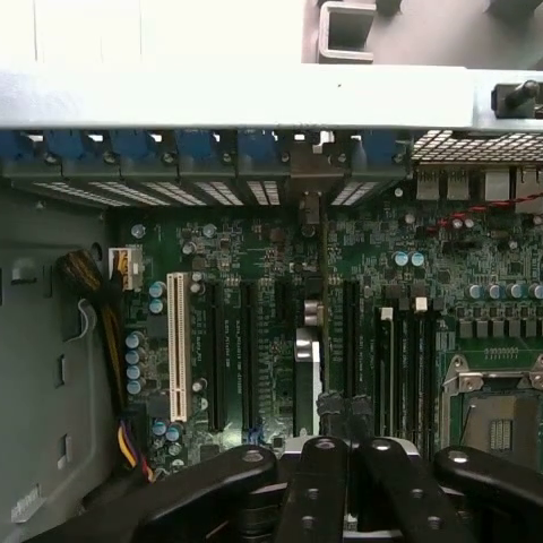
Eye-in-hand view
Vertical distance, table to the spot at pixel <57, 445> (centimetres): 5.9
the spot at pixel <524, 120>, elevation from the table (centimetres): 15.4
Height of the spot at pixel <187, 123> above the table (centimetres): 15.4
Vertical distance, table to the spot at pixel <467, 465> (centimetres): 17.5
